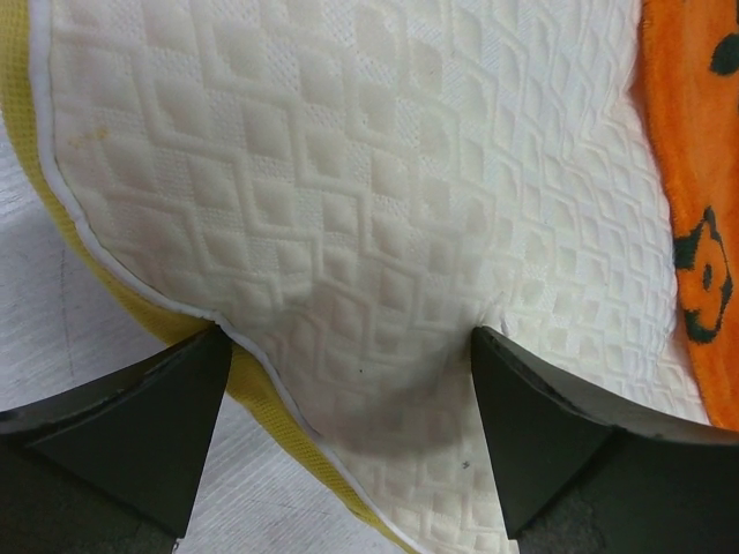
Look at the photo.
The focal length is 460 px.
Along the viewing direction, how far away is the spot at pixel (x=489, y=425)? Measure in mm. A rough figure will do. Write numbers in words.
one hundred twenty-five millimetres
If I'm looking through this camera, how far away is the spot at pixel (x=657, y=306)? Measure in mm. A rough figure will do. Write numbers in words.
one hundred ninety-five millimetres
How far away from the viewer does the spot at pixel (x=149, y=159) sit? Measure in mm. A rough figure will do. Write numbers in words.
ninety-seven millimetres
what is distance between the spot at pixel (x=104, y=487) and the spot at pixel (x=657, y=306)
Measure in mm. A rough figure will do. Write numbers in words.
two hundred ten millimetres
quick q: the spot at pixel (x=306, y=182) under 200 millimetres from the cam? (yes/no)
yes
